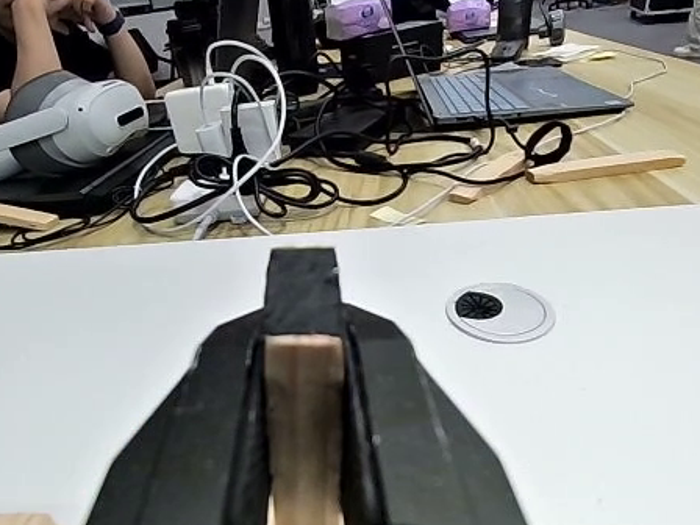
Tell me the distance from the camera to the thin wooden crossbar at (305,480).
Roughly 81mm.
Guess how far the spot at (688,77) is from the lens.
Roughly 648mm.
Report the depth value at the spot at (49,328).
Roughly 292mm.
